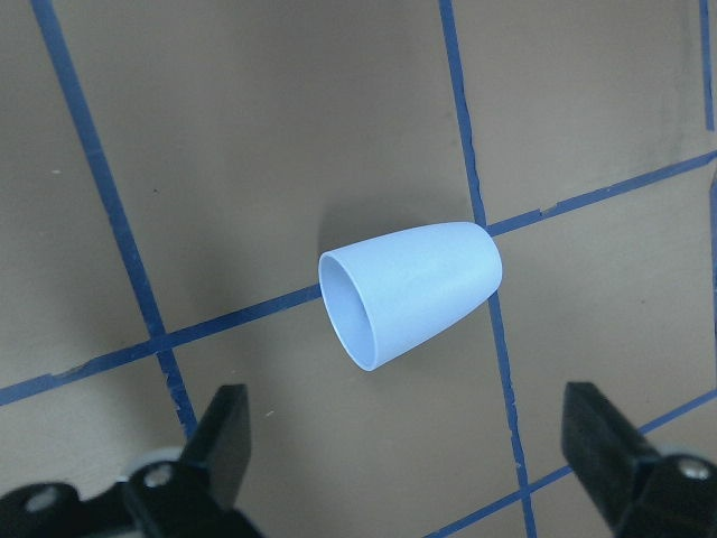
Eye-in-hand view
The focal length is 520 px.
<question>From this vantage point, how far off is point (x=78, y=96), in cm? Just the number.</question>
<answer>28.9</answer>
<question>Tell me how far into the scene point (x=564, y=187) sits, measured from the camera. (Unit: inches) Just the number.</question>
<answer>16.4</answer>
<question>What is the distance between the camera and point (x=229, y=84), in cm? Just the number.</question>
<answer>31.5</answer>
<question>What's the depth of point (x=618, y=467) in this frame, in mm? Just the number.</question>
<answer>111</answer>
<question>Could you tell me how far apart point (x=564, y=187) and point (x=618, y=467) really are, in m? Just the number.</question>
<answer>0.339</answer>
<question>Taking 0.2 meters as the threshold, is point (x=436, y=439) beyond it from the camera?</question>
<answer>yep</answer>
